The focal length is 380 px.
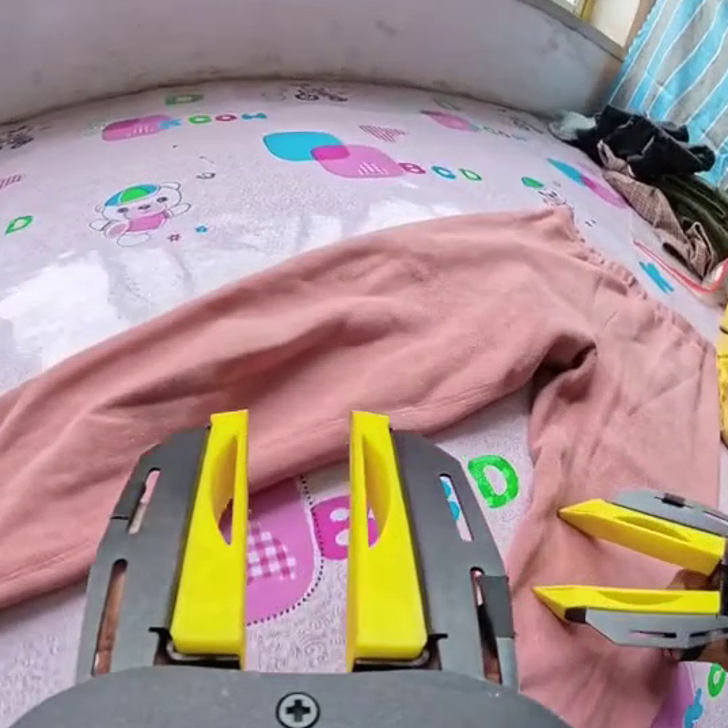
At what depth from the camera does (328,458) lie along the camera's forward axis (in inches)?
9.86

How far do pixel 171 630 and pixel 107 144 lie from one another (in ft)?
2.584

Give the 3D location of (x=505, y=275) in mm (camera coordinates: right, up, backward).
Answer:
(164, 103, -427)

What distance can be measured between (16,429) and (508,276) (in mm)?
497

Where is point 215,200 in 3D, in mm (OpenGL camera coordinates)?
(-181, 217, -447)

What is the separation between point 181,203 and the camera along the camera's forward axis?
0.434 meters

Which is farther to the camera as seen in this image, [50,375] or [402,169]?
[402,169]

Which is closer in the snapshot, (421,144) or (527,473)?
(527,473)

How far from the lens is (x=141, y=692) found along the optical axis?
0.035 metres

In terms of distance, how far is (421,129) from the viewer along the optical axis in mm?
790

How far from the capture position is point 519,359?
0.327 m

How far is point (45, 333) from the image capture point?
27.2 centimetres

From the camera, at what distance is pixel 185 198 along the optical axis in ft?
1.446

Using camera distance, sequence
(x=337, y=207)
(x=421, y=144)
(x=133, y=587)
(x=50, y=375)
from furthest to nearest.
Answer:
(x=421, y=144) → (x=337, y=207) → (x=50, y=375) → (x=133, y=587)

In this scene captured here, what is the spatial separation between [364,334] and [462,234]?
0.735 ft

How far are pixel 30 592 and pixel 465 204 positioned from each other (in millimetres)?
685

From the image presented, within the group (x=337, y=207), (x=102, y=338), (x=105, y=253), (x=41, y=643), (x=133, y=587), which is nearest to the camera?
(x=133, y=587)

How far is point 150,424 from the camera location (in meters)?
0.226

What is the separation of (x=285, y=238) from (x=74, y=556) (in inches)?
14.64

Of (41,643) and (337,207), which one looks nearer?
(41,643)

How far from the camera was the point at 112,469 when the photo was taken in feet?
0.673

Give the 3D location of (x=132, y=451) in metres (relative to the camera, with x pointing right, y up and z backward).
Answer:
(-0.152, -0.055, -0.215)

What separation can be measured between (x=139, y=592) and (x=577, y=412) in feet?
1.263
